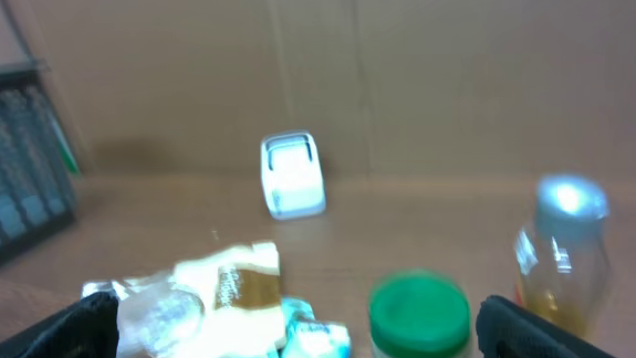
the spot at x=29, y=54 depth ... 86 cm
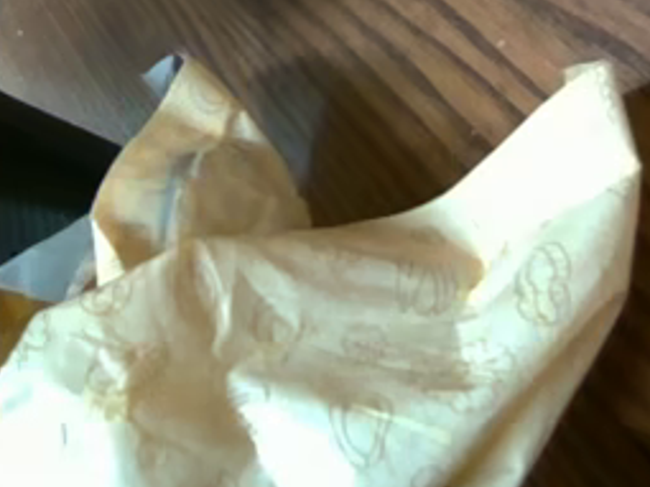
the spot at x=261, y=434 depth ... 8 cm
